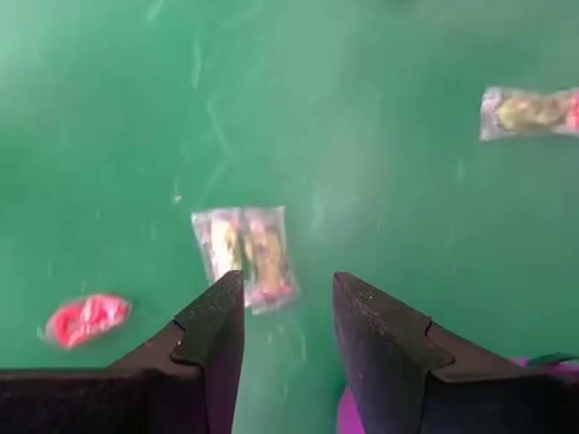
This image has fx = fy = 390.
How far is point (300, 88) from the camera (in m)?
0.291
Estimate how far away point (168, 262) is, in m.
0.290
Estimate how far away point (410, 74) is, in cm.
29.1
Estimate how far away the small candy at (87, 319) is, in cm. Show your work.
Real size ≈ 2.7 cm
Edges: (78, 301), (96, 335)
Apparent size = √((96 - 78)² + (335 - 301)²) = 38 px
Depth = focal length × real size / apparent size = 390 × 2.7 / 38 = 27.7 cm
